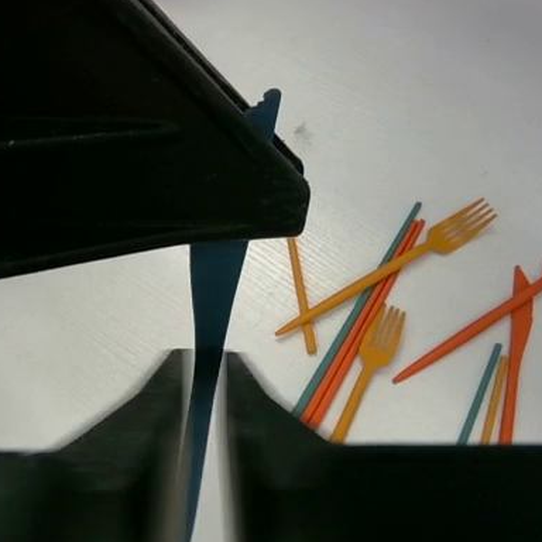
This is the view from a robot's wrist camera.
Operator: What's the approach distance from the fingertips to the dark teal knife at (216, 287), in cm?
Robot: 1.0 cm
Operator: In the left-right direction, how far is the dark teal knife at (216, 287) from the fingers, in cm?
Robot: 0.3 cm right
